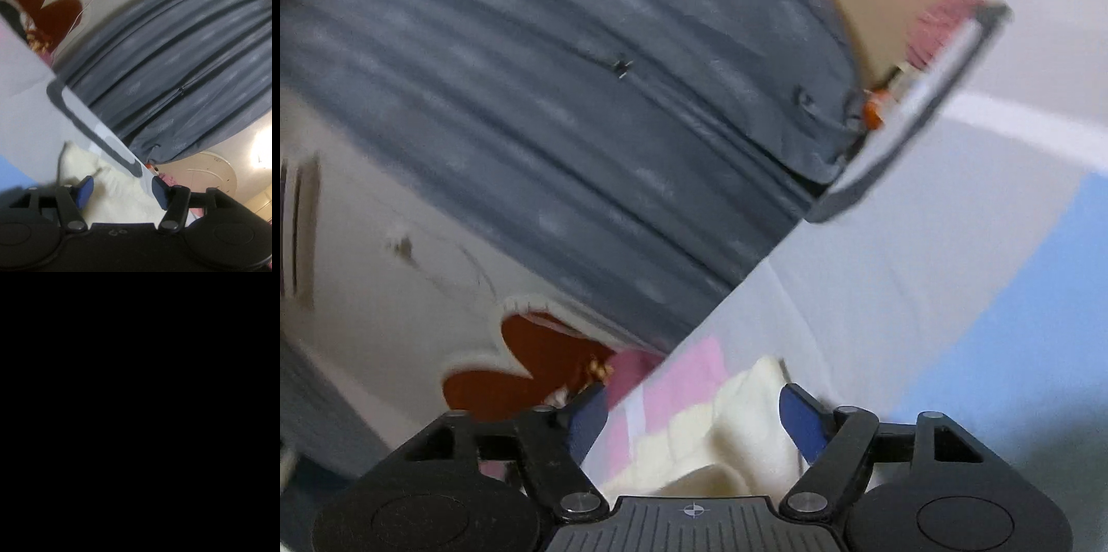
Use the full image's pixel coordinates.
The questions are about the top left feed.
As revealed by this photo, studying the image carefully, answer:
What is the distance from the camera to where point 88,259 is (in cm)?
4.0

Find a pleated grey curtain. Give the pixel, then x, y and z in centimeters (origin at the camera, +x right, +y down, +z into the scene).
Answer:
(180,72), at (32.9, -46.3, 105.0)

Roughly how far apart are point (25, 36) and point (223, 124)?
148.5 cm

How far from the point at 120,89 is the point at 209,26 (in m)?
0.82

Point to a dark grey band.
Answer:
(86, 129)

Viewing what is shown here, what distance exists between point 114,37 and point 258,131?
1.72 meters

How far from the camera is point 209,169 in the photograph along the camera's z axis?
1567mm

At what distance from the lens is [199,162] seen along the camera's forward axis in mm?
1498

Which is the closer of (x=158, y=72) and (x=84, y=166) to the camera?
(x=84, y=166)

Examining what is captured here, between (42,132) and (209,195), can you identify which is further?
(42,132)

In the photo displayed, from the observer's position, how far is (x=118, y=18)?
2.607ft

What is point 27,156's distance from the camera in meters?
0.12

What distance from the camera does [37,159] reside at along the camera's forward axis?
0.13m

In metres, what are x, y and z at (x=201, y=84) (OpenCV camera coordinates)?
(0.498, -0.387, 1.076)

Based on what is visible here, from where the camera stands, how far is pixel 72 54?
0.90 m

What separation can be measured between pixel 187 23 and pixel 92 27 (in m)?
0.64

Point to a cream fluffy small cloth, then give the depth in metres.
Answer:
(127,204), 0.209 metres

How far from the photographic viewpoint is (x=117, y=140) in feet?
1.03

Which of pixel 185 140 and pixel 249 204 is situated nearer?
pixel 185 140

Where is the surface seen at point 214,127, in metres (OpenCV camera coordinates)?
(0.683, -0.075, 1.258)
